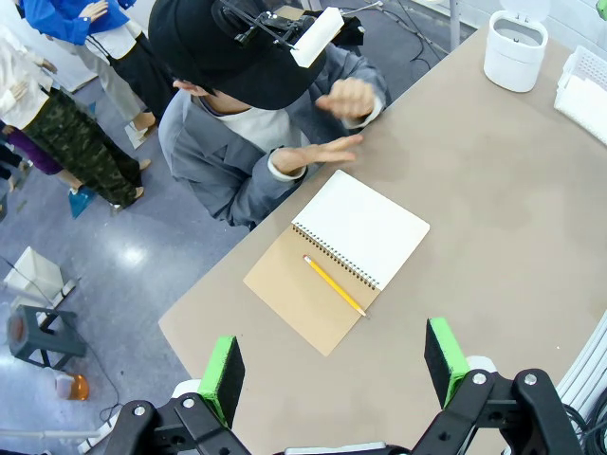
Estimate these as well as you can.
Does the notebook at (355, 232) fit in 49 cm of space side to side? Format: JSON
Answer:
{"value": true}
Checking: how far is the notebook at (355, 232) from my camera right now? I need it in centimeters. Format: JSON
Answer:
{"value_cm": 59.4}
